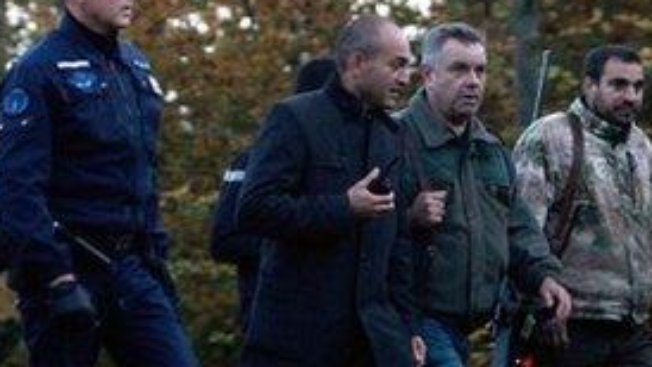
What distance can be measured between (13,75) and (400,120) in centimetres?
175

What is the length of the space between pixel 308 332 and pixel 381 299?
31 cm

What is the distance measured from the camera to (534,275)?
12526mm

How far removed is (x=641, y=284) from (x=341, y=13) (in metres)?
15.1

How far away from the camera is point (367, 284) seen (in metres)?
11.4

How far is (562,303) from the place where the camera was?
40.6 ft

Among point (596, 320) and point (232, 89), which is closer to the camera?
point (596, 320)

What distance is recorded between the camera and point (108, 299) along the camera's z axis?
11423 mm

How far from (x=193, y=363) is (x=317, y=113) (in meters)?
0.99

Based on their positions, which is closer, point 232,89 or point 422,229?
point 422,229

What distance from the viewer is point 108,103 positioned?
37.5ft

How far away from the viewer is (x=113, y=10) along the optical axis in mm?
11523

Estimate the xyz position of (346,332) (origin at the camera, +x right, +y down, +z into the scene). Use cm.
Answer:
(7, 52, 1132)

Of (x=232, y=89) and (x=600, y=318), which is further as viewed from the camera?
(x=232, y=89)

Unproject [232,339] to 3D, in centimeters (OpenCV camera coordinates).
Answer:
(-73, 121, 2526)

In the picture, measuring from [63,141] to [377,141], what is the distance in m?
1.12

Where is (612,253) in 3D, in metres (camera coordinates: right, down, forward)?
(1.15, 0.28, 12.92)

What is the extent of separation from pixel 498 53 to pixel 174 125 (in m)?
2.93

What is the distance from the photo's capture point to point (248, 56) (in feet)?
89.5

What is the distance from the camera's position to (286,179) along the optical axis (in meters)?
11.4

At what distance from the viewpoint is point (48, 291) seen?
433 inches
